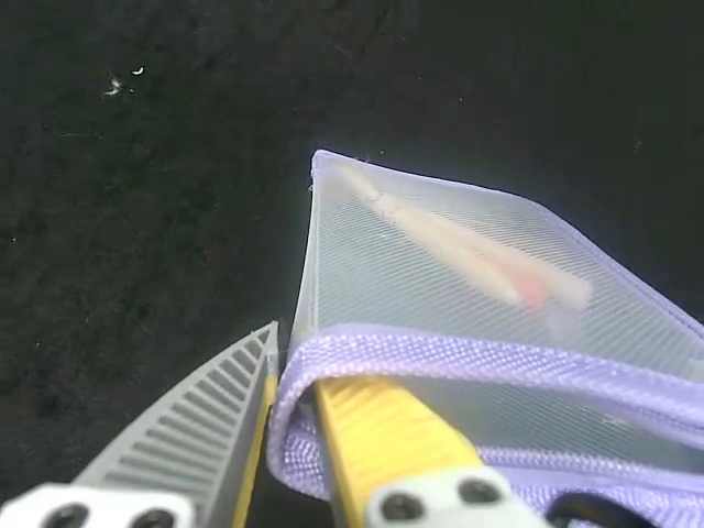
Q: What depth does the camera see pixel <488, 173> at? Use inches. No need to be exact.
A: about 12 inches
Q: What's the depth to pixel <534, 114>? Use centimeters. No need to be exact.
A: about 31 centimeters
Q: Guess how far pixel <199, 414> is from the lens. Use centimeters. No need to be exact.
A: about 10 centimeters
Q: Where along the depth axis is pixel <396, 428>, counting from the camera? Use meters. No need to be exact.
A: about 0.09 meters
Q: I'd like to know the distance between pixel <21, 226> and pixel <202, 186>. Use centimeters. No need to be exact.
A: about 10 centimeters
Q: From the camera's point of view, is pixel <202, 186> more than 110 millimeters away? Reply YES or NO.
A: YES
